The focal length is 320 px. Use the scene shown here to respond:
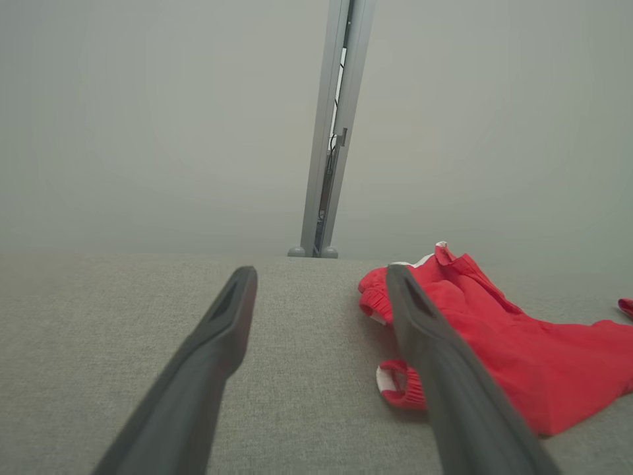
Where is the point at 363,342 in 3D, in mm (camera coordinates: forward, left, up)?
(277, -41, -92)

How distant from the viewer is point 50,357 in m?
0.228

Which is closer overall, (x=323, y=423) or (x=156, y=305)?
(x=323, y=423)

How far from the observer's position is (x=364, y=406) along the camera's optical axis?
21.9cm

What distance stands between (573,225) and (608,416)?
68.9 centimetres

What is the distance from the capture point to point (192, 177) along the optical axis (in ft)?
2.058

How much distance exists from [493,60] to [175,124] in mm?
590

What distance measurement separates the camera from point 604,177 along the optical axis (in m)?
0.713

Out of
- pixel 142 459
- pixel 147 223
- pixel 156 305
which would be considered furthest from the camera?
pixel 147 223

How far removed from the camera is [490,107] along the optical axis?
62.9cm

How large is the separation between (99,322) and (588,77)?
886 mm

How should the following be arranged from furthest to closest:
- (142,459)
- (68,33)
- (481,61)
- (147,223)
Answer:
(147,223), (481,61), (68,33), (142,459)

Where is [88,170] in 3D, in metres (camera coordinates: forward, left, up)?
(0.602, 0.420, 0.123)

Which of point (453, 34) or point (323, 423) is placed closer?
point (323, 423)

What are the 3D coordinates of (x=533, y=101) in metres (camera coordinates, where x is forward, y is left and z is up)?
(0.629, -0.430, 0.271)

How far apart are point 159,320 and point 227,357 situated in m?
0.234

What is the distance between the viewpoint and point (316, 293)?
346mm

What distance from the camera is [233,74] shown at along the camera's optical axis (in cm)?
56.1

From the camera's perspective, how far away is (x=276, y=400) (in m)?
0.217

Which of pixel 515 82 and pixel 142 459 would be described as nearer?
pixel 142 459

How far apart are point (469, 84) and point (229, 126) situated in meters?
0.453

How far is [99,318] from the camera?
0.272 metres

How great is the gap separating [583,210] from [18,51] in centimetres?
116.2
